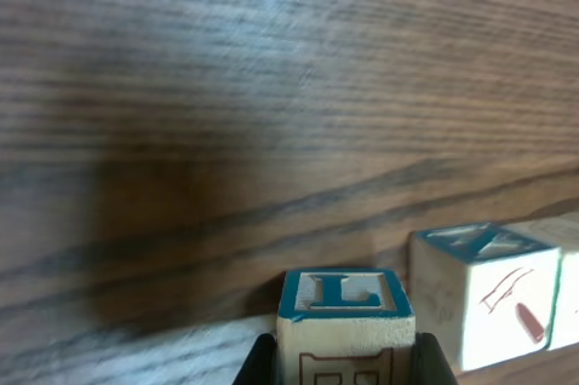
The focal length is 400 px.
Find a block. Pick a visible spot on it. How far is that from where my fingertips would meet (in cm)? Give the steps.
Where the fingertips would meet: at (335, 358), depth: about 9.5 cm
Block: at (344, 322), depth: about 8.2 cm
Forward = object depth - fingertip depth = 8.2 - 9.5 = -1.3 cm
Right of the fingertips: about 0.2 cm
Down from the fingertips: about -1.2 cm
Distance = sqrt(forward^2 + right^2 + down^2) = sqrt((-1.3)^2 + 0.2^2 + (-1.2)^2) = 1.8 cm
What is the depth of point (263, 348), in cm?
8.5
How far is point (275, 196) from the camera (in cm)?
10.3
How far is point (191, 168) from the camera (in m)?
0.095
